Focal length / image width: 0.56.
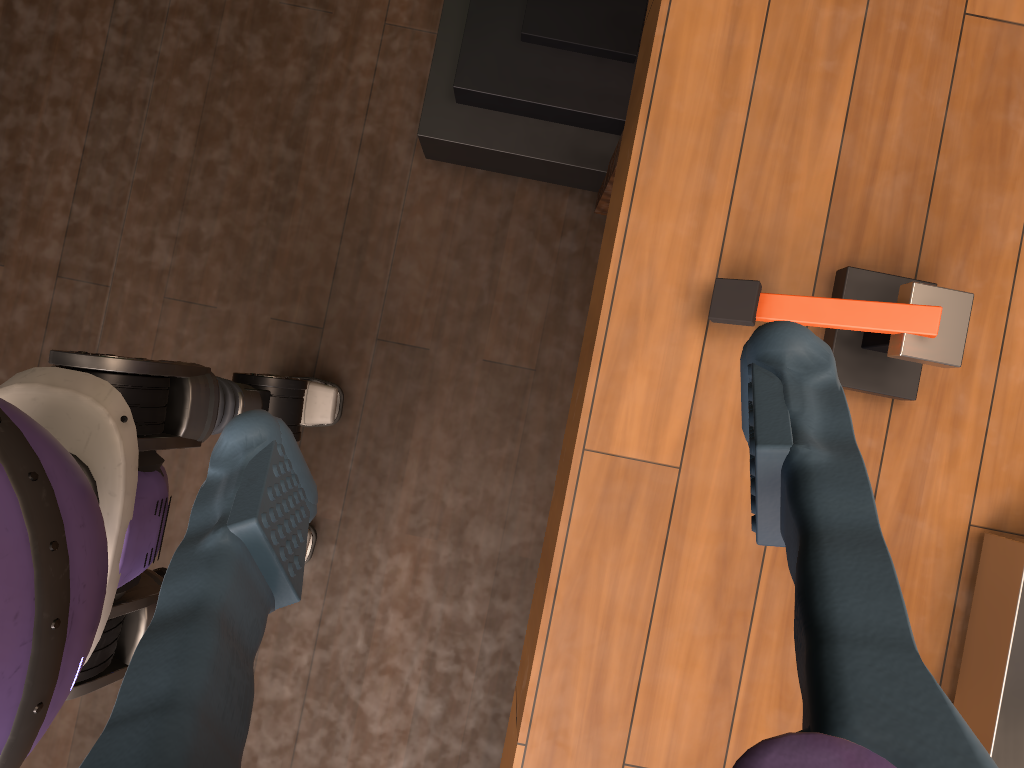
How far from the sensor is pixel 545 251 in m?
1.41

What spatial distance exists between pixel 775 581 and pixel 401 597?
972 mm

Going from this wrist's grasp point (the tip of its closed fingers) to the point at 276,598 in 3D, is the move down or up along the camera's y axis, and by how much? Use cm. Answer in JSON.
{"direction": "down", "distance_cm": 3.3}

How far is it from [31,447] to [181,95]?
1.26m

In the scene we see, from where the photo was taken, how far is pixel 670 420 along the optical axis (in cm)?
65.0

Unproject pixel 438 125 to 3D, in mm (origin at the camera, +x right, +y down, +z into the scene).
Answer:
(-161, -567, 1277)

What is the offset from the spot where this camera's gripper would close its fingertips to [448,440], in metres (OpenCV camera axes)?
(-0.153, 0.127, 1.261)

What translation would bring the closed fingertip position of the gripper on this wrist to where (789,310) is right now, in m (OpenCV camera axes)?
(0.285, -0.084, 0.462)

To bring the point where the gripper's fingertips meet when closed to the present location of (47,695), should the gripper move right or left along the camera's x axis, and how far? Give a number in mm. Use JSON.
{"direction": "left", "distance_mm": 368}

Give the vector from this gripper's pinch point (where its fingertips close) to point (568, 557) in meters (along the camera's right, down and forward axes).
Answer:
(0.063, 0.185, 0.512)

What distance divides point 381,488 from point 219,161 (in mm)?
879

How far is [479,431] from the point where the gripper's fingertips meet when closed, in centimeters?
126.9

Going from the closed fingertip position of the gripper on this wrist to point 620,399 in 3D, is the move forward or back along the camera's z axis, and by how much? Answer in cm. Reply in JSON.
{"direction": "forward", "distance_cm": 51.5}

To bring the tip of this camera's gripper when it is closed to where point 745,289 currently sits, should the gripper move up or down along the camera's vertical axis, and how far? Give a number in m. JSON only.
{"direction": "up", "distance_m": 0.106}

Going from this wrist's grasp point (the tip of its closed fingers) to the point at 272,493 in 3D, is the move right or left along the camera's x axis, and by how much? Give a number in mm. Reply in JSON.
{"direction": "left", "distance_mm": 47}

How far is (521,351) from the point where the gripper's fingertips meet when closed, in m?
1.27

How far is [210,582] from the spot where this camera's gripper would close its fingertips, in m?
0.07

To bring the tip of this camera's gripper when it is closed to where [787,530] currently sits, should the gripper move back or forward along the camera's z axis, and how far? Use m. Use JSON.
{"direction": "back", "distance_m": 0.046}

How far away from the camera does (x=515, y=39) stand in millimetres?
1211

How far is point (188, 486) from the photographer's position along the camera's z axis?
54.77 inches
